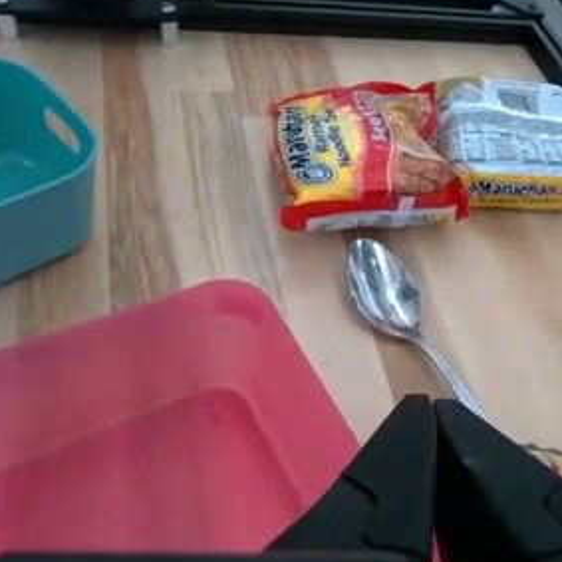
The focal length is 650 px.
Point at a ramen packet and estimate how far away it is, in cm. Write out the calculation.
Pixel: (366, 175)
Edges: (276, 168), (432, 148)
Span in the image = √((432 − 276)² + (168 − 148)²) = 157 px
Actual span ≈ 9.3 cm
Depth = focal length × actual span / span in the image = 650 × 9.3 / 157 = 38.5 cm
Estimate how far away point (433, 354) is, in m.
0.347
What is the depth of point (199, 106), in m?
0.438
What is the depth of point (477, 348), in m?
0.361
